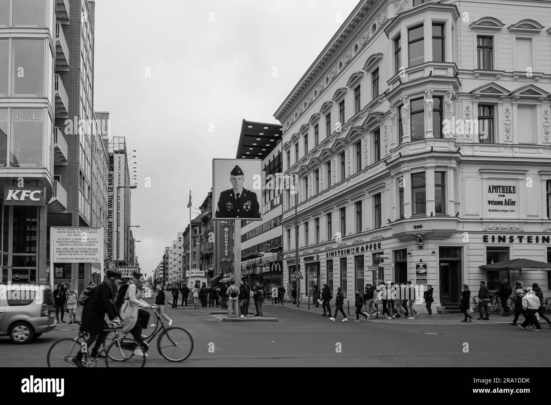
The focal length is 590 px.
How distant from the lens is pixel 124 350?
10.9 metres

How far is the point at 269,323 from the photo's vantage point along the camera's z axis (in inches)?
1005

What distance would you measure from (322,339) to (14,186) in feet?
66.2

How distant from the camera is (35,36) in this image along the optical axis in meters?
31.1

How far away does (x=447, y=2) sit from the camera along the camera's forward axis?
3262 centimetres

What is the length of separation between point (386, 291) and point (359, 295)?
1768 millimetres

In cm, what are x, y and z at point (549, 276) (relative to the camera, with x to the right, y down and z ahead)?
(1485, 398, 3191)

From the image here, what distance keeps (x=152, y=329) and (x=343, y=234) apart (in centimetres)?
2516

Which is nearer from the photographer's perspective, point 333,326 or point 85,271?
point 333,326

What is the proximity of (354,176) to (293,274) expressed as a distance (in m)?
18.7

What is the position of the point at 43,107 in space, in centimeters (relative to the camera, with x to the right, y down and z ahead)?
(-1222, -499, 3106)

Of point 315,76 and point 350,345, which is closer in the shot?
point 350,345

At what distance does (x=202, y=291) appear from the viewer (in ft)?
142

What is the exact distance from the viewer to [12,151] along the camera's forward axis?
3020 centimetres

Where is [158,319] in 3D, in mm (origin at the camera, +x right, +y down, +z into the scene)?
(-2339, 2347, 11812)

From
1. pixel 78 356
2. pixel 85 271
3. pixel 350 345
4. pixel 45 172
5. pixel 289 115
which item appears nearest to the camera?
pixel 78 356

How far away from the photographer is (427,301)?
94.3 feet

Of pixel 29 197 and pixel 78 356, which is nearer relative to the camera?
pixel 78 356

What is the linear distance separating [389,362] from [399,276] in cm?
2210

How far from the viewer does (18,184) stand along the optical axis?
30.6 m

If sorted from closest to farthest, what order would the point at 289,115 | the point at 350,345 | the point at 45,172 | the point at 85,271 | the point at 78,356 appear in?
the point at 78,356, the point at 350,345, the point at 45,172, the point at 85,271, the point at 289,115

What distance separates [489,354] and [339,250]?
30454 millimetres

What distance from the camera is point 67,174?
4103cm
